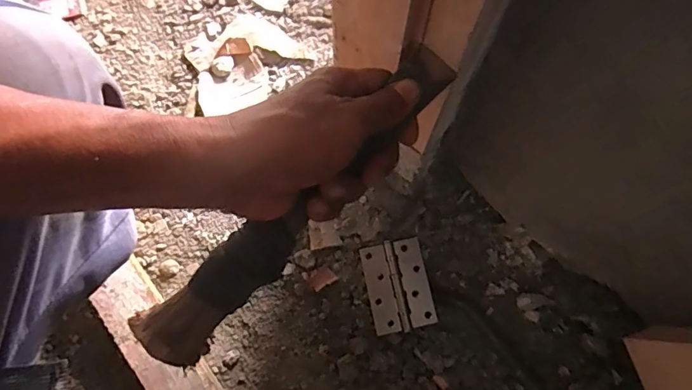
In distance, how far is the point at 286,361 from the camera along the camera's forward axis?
0.544m

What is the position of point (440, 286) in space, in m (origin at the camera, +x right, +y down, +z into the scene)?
(0.111, 0.108, 0.564)

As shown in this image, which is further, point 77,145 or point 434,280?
point 434,280

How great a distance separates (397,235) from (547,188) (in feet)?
0.574

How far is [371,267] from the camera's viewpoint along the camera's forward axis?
0.555m

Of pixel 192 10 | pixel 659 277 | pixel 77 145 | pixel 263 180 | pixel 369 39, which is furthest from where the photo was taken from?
pixel 192 10

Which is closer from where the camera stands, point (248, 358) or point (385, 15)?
point (385, 15)

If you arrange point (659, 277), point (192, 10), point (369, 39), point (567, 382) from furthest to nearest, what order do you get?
1. point (192, 10)
2. point (567, 382)
3. point (659, 277)
4. point (369, 39)

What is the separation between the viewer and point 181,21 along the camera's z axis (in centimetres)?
70.3

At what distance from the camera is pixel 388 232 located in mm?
555

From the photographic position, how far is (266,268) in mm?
291

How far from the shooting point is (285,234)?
28.8 cm

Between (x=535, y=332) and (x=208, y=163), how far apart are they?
45.0 centimetres

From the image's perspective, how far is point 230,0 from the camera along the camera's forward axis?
0.709 meters

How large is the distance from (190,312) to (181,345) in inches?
0.80

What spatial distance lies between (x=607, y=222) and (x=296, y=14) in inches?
19.51

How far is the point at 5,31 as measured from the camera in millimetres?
272

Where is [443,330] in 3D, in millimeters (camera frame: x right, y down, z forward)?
(113, 157, 551)

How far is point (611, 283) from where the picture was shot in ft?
1.476

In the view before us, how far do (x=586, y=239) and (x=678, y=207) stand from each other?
83 millimetres

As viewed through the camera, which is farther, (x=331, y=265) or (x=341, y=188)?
(x=331, y=265)

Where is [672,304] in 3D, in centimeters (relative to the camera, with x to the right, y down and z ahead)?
(28.1, 9.4, 41.0)

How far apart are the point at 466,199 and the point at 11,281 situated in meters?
0.454
